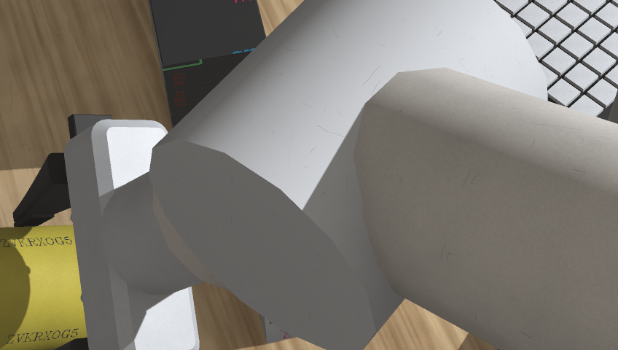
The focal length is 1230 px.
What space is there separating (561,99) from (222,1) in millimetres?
232

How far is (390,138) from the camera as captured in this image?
336 mm

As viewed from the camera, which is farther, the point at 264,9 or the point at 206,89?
the point at 264,9

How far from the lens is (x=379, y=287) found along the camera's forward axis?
1.137ft

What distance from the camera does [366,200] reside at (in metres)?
0.338

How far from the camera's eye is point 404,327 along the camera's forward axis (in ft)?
2.404

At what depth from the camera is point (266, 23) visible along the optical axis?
0.867 metres

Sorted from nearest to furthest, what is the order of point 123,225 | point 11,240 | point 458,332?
point 123,225 < point 11,240 < point 458,332

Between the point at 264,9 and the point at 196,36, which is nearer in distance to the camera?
the point at 196,36

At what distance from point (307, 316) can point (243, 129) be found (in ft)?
0.232

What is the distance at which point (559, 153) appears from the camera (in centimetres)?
30.3

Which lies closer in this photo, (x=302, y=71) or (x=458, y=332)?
(x=302, y=71)

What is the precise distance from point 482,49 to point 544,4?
50.5cm

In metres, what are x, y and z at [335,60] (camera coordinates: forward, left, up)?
(0.356, -0.008, 0.033)

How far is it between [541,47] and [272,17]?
0.189m

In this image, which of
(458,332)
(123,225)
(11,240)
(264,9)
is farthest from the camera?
(264,9)

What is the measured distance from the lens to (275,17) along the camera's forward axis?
0.871 meters

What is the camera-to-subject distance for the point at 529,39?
83.5 centimetres

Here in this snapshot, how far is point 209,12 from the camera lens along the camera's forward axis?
747 millimetres

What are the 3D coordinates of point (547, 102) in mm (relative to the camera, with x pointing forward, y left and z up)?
(331, -64, 19)

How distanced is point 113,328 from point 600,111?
429mm

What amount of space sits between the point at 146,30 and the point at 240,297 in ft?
1.600

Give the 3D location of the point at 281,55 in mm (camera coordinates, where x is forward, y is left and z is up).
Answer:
(365, 8, 36)
